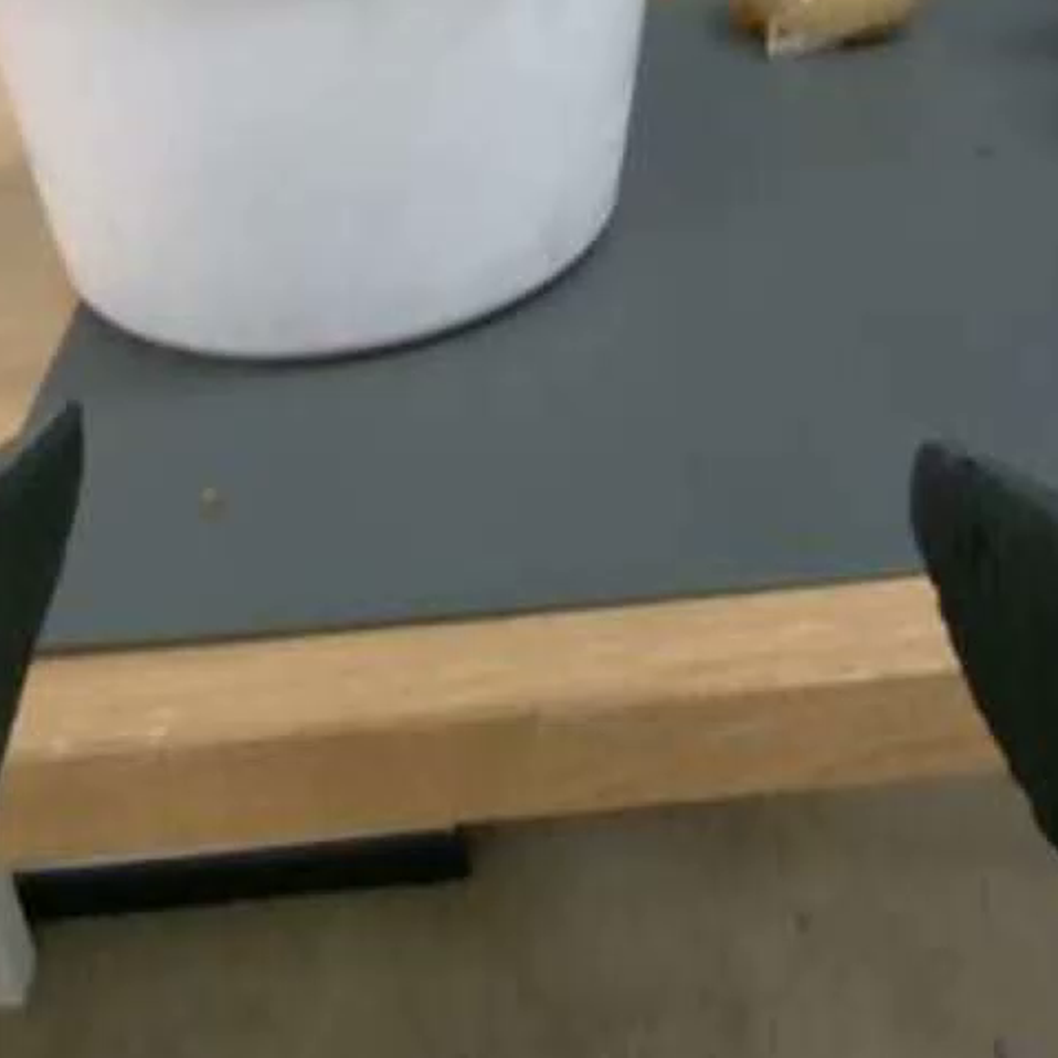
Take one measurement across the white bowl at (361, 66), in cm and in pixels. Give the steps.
Actual size ~ 17.1 cm
Edges: (21, 125), (642, 19)
Size in pixels = sqrt((642 - 21)**2 + (125 - 19)**2) = 630 px
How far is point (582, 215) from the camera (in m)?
0.310
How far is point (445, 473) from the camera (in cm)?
25.3
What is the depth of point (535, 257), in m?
0.300
